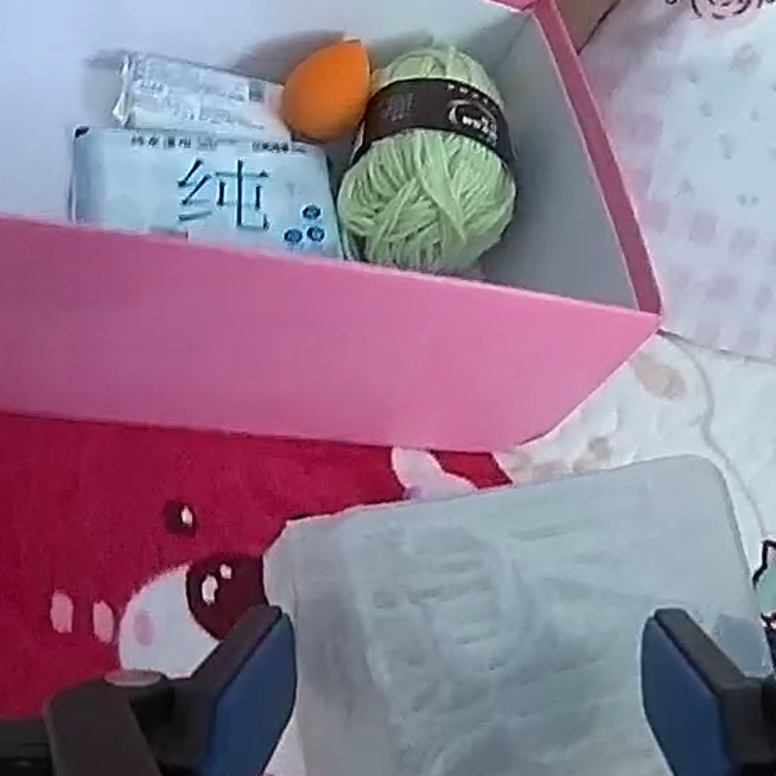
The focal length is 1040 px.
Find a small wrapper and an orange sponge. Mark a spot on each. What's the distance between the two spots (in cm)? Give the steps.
Small wrapper: at (183, 95), depth ≈ 46.0 cm
Orange sponge: at (332, 88), depth ≈ 46.9 cm
Offset across the image ≈ 7.0 cm
Depth offset = 46.9 - 46.0 = 0.9 cm
Total distance = √(offset across the image² + depth offset²) = √(7.0² + 0.9²) = 7.1 cm
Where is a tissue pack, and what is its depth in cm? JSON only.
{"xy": [211, 199], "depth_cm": 43.8}
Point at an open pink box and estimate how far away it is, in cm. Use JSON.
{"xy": [231, 353], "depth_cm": 35.9}
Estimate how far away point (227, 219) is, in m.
0.43
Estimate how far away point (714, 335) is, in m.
0.56
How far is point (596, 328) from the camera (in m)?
0.39
